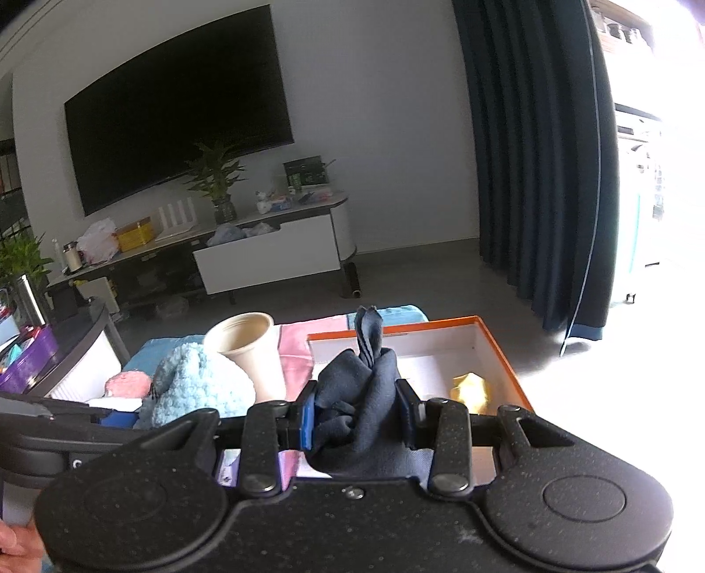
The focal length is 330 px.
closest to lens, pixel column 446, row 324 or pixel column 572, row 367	Pixel column 446, row 324.
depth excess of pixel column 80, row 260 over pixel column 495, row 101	286 mm.
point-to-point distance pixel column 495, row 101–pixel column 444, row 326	1147 mm.
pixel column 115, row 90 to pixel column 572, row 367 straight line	2375 mm.
